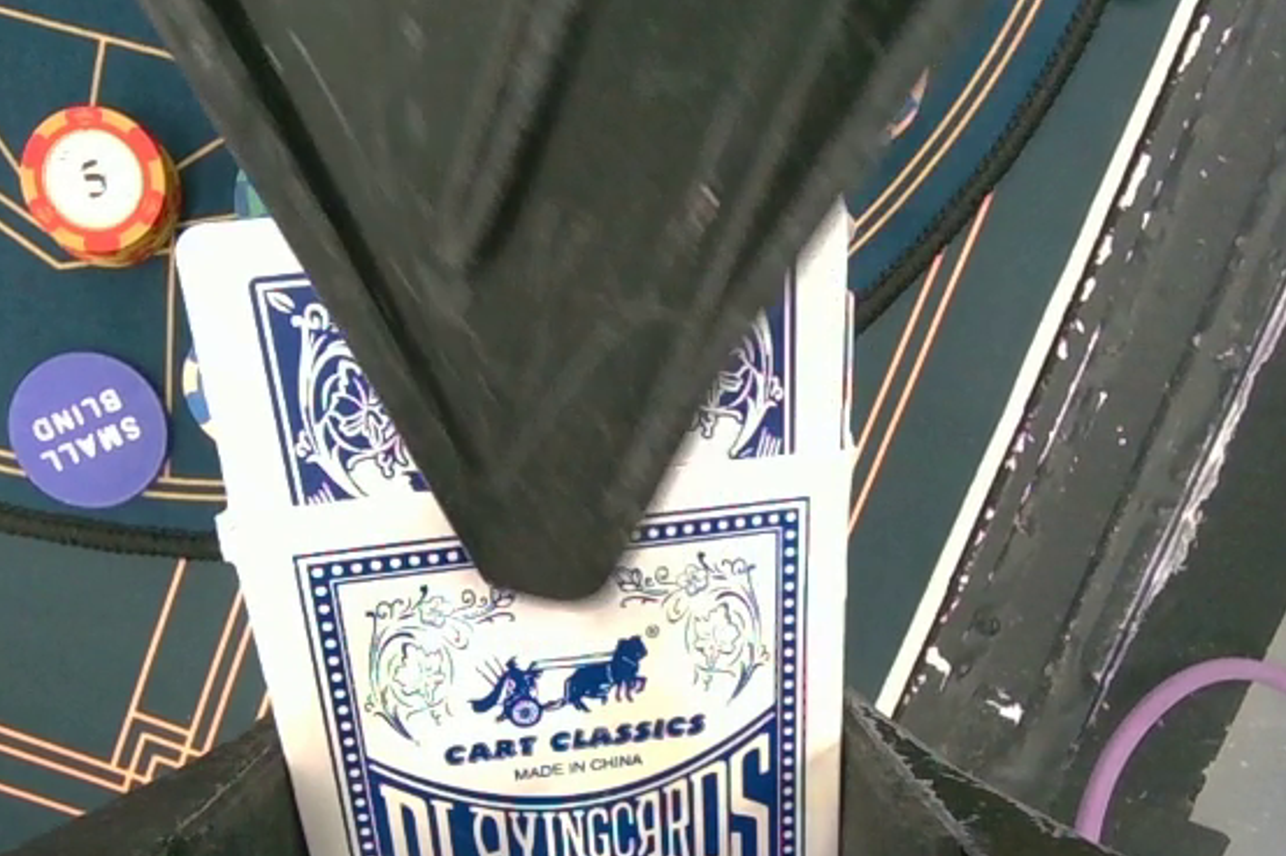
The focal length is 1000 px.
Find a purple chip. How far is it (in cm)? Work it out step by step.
Location: (87, 430)
Edge pixels: (8, 430), (168, 430)
Size in the image = 168 − 8 = 160 px
Actual size ≈ 4.9 cm
Distance from the camera = focal length × actual size ÷ size in the image = 1000 × 4.9 ÷ 160 = 30.6 cm
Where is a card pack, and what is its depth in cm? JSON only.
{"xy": [572, 854], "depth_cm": 11.8}
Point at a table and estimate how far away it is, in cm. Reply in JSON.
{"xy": [1152, 437], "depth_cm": 32.9}
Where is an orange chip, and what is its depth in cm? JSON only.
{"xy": [98, 182], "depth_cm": 27.9}
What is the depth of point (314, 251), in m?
0.073
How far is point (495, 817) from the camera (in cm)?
11.5
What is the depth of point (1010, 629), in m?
0.337
